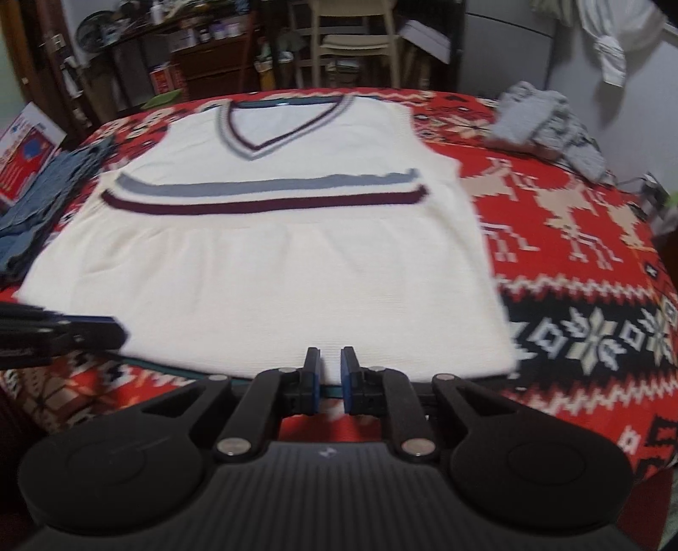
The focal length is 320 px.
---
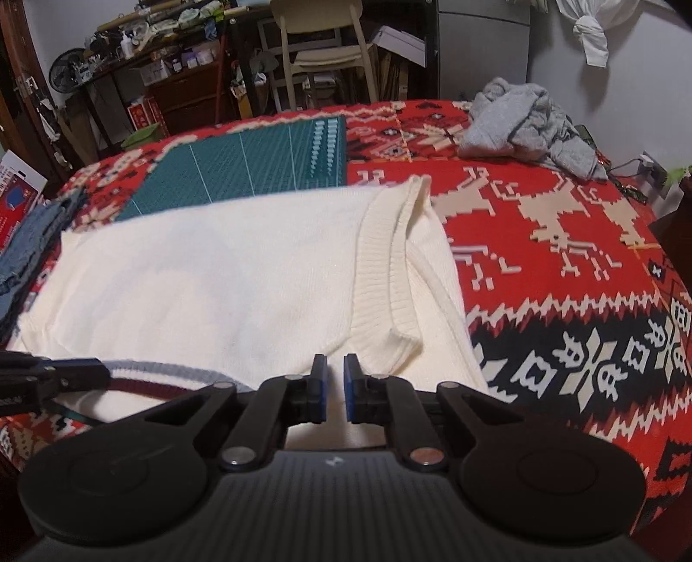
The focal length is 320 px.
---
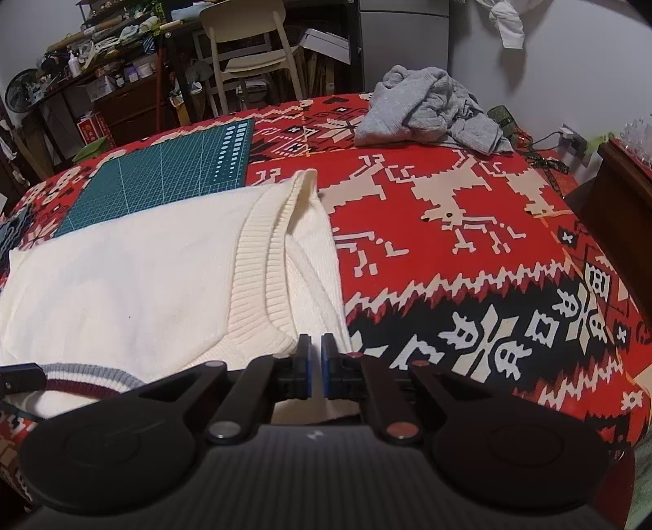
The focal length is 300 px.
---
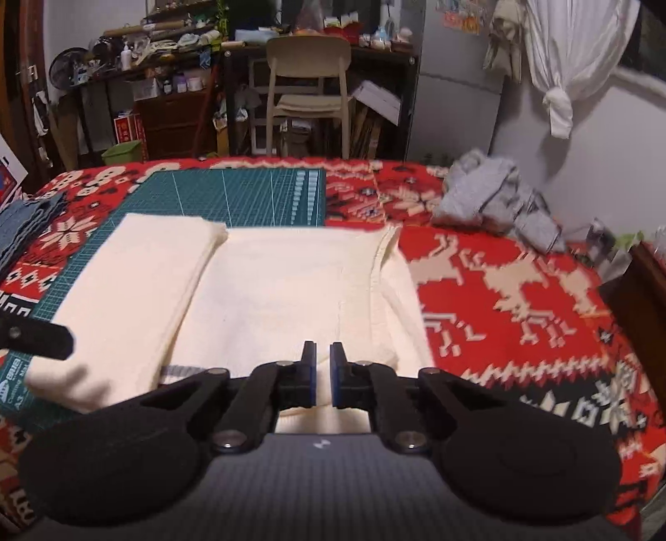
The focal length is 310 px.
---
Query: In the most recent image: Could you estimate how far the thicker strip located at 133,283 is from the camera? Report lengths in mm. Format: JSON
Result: {"result_mm": 218}
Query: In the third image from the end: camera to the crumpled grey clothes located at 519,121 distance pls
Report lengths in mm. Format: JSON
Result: {"result_mm": 281}
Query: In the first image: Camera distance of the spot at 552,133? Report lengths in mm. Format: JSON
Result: {"result_mm": 285}
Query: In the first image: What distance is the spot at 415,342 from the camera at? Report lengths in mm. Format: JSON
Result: {"result_mm": 173}
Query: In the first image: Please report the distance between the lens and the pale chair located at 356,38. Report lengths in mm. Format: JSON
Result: {"result_mm": 1088}
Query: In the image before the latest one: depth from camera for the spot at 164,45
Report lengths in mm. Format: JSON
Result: {"result_mm": 1160}
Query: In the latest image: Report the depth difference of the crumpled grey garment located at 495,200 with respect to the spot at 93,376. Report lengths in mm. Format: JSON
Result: {"result_mm": 174}
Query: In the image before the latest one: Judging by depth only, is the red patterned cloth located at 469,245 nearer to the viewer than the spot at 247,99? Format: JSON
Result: {"result": true}
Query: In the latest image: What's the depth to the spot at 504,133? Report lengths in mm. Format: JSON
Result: {"result_mm": 1390}
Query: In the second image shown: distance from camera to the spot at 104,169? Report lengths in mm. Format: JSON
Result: {"result_mm": 494}
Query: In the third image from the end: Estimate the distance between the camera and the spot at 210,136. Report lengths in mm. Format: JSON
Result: {"result_mm": 473}
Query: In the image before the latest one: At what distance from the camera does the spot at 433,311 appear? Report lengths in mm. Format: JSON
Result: {"result_mm": 181}
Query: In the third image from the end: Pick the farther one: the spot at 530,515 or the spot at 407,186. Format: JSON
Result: {"result": "spot at 407,186"}
